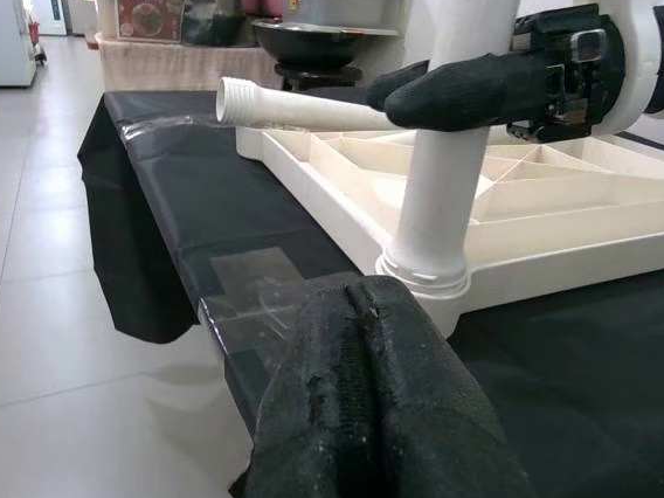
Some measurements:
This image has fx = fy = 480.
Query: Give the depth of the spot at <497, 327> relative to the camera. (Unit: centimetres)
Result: roughly 29.7 cm
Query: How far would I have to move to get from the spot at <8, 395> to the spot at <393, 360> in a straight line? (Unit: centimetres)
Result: roughly 130.4 cm
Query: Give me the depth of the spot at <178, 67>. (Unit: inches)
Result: roughly 55.4 in
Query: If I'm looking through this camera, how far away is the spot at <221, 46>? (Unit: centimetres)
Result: roughly 145.5 cm
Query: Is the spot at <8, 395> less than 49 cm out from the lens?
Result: no
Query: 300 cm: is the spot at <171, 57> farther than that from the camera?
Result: no
